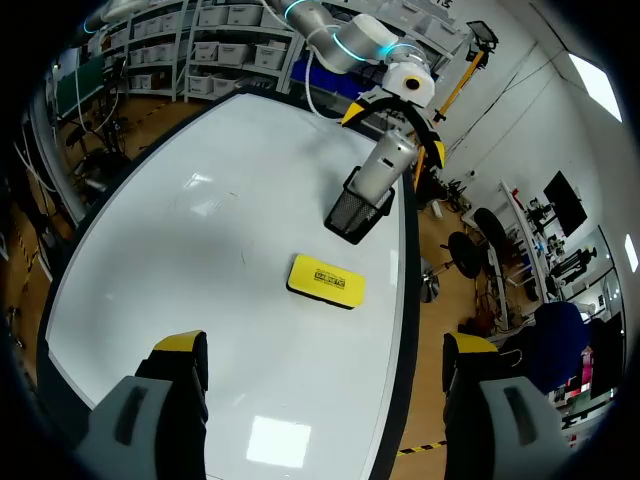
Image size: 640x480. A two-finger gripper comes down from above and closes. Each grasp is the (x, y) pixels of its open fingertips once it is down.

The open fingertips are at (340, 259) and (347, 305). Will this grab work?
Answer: No

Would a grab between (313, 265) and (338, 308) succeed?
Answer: No

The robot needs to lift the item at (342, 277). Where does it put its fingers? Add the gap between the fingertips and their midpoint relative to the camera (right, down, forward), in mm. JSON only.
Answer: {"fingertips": [[310, 310], [318, 256]], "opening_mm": 87, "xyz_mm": [-16, 55, 304]}

